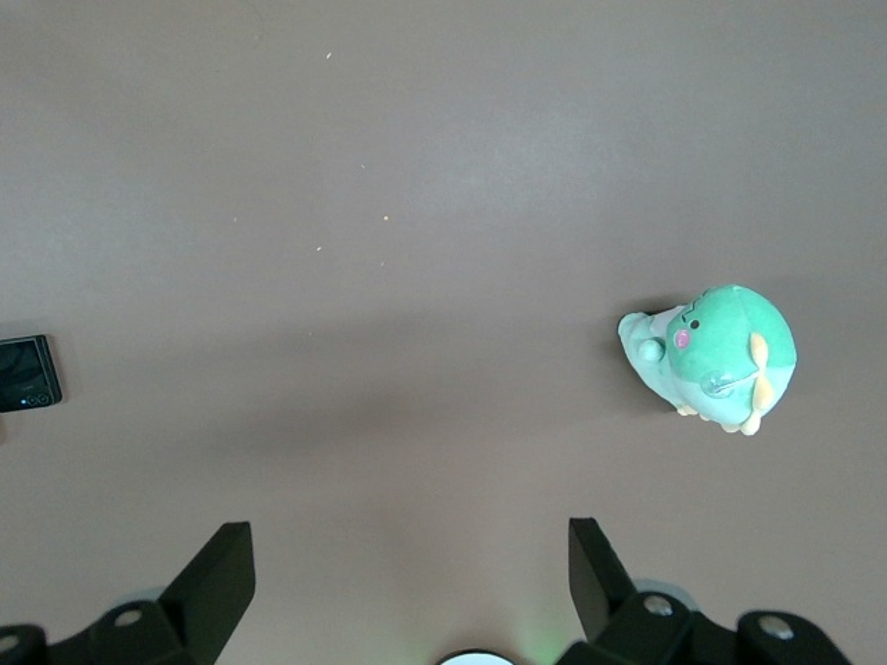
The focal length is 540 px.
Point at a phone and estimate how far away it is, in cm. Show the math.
Position in the image: (28, 376)
Endpoints: (22, 338), (32, 409)
Span in the image = √((32 − 22)² + (409 − 338)²) = 72 px
Actual span ≈ 8.5 cm
Distance = focal length × actual span ÷ span in the image = 540 × 8.5 ÷ 72 = 63.8 cm
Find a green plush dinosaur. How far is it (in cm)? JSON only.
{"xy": [714, 358], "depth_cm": 45.2}
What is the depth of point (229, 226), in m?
0.597
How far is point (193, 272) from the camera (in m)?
0.606
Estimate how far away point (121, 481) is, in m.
0.655
